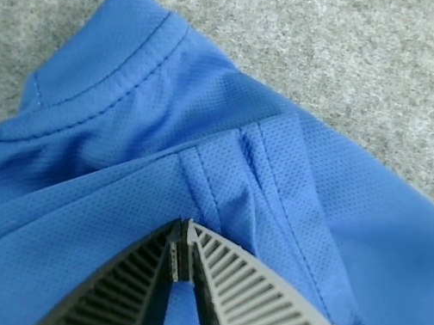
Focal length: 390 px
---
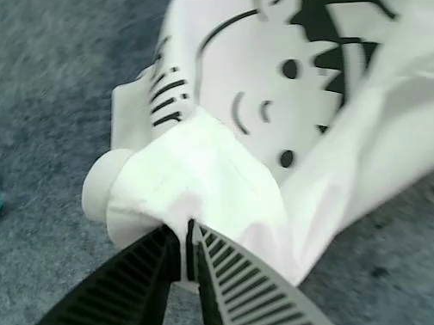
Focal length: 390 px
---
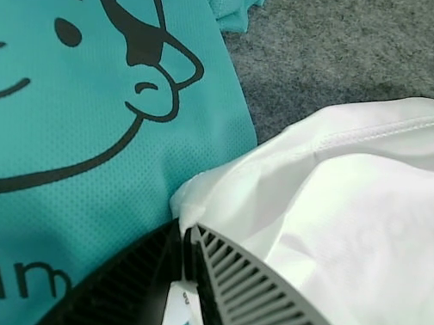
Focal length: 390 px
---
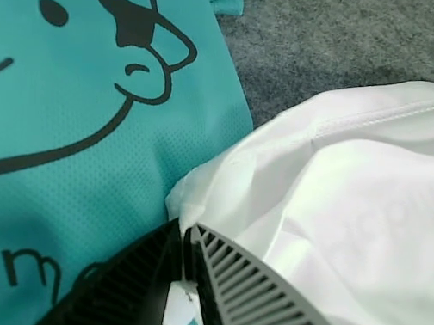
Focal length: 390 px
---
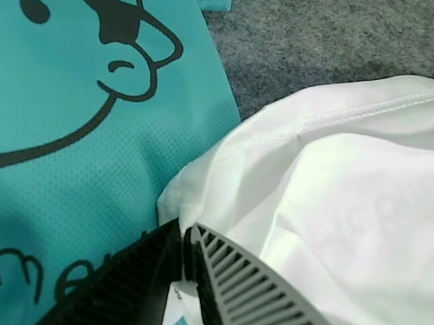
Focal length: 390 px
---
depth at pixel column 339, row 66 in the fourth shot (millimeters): 185
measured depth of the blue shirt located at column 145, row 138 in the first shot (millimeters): 141
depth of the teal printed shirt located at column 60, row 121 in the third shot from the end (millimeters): 106
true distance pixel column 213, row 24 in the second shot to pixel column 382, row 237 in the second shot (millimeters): 135
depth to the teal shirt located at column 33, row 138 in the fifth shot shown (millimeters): 100
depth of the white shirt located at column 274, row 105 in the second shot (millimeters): 180
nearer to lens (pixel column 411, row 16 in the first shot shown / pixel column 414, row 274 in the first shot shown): pixel column 414, row 274 in the first shot shown
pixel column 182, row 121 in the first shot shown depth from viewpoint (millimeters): 145
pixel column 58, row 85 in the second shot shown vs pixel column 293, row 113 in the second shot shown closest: pixel column 293, row 113 in the second shot shown
